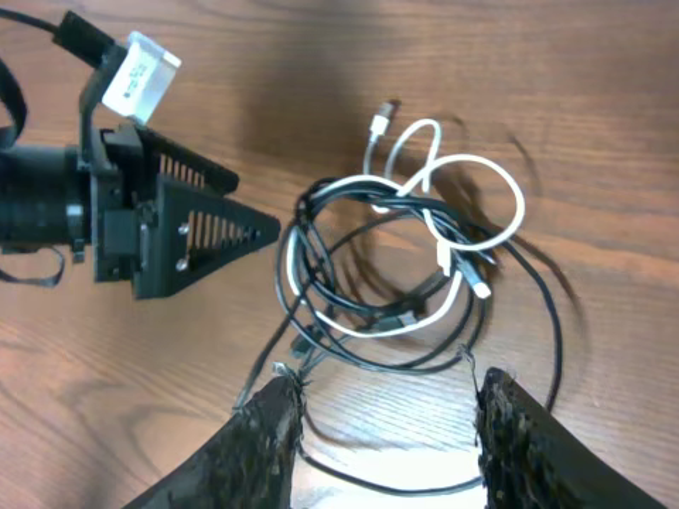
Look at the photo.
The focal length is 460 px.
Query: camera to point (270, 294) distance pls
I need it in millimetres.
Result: 411 mm
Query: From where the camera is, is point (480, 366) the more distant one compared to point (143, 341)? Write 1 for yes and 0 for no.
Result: 0
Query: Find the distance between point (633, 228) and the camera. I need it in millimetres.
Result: 285 mm
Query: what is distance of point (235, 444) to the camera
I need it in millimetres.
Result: 68 mm
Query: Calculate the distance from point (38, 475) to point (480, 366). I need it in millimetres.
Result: 498 mm
